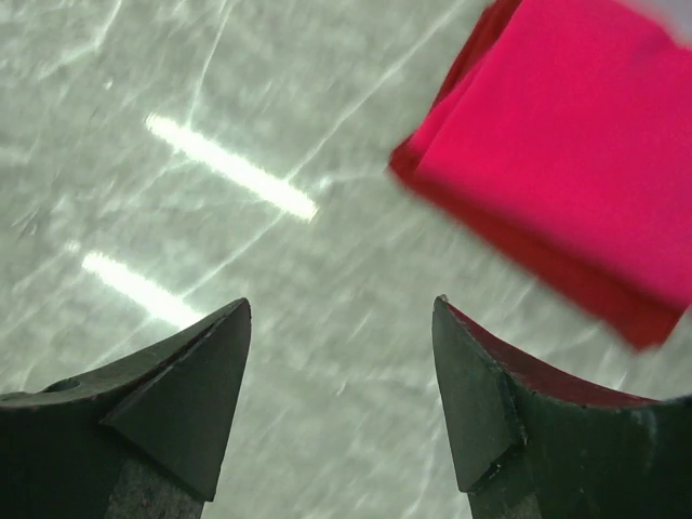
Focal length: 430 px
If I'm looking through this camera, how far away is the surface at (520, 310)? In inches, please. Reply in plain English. Seen from the camera, the surface at (520, 310) lies at a depth of 14.5 in.
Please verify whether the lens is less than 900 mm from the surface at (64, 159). yes
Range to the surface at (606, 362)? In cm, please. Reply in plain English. The camera sees the surface at (606, 362) at a depth of 36.2 cm.
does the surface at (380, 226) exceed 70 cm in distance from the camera no
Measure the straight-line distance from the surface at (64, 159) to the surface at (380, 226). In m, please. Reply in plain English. The Euclidean distance from the surface at (64, 159) to the surface at (380, 226) measures 0.311 m.
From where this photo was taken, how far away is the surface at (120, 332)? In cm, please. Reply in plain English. The distance between the lens and the surface at (120, 332) is 39.3 cm.
